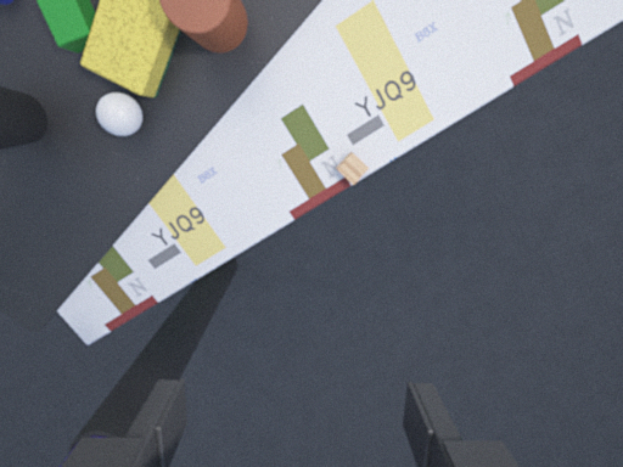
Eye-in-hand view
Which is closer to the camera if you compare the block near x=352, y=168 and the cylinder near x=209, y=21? cylinder
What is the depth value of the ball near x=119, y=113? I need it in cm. 37.3
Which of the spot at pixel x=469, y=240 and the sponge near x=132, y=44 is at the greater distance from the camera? spot at pixel x=469, y=240
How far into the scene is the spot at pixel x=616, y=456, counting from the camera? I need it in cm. 145.8
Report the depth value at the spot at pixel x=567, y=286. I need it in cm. 126.7
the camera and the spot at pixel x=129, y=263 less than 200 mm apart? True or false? false
